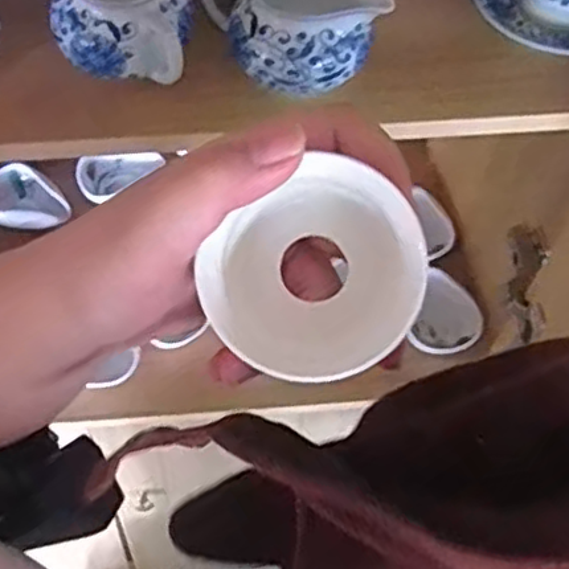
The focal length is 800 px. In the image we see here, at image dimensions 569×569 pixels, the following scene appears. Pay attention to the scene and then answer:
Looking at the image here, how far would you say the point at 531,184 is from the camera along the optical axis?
0.642 metres

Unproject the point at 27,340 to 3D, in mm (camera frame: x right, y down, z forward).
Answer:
(-87, 19, 265)

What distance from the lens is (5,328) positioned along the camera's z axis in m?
0.266

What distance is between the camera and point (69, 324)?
250 millimetres

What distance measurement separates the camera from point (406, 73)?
49.1 cm

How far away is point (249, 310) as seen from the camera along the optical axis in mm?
268

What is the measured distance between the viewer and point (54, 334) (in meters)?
0.257

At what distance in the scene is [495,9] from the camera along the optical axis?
0.505 metres

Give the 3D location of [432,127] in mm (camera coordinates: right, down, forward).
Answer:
(84, -91, 467)

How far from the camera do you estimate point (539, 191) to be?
632 mm

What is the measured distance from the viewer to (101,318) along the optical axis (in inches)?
9.67

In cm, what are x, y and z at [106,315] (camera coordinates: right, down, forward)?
(-5.5, 0.9, 24.5)
